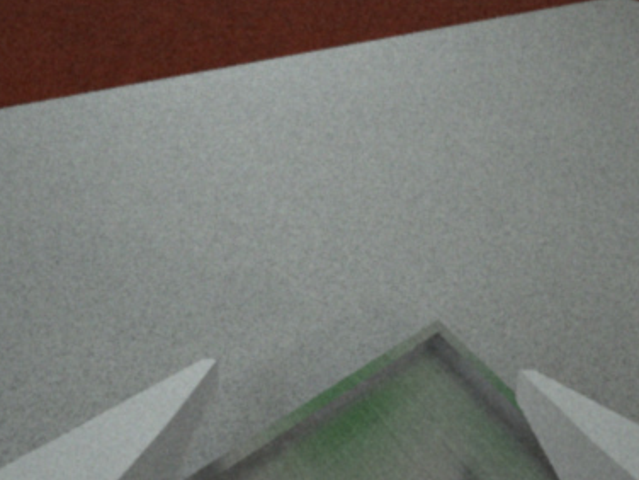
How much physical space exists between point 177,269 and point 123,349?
52 mm

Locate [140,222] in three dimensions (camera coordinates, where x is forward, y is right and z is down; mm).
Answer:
(269, -106, -10)

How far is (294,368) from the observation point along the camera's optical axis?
203 mm

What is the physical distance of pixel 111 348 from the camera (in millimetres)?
206

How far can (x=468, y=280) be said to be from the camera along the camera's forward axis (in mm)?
248

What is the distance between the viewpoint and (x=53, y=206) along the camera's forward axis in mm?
275

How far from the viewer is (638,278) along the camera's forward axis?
0.255 meters

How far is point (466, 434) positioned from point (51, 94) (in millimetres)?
2068

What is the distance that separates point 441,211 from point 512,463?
15.9cm

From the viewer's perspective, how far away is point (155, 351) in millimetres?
206

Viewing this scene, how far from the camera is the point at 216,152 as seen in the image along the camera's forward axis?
32.6 centimetres

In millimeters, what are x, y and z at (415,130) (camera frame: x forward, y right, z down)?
(364, 77, -87)

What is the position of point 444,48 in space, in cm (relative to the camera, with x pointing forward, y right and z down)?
(49.2, 13.5, -20.5)

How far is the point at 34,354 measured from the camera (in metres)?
0.202

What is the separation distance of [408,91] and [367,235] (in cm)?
20.2

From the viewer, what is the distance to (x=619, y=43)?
1.754ft
